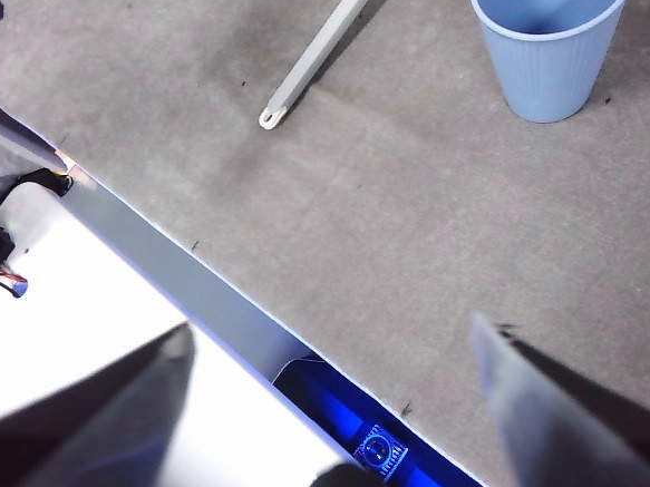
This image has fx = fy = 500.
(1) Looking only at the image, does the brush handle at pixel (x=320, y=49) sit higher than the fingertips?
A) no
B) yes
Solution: B) yes
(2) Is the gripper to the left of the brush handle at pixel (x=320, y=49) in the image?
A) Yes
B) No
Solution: B) No
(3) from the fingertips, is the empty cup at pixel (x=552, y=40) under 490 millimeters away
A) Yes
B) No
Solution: A) Yes
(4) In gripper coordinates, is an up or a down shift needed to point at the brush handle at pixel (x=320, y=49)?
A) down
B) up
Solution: B) up
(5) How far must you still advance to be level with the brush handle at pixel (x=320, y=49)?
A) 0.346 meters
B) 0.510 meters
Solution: A) 0.346 meters
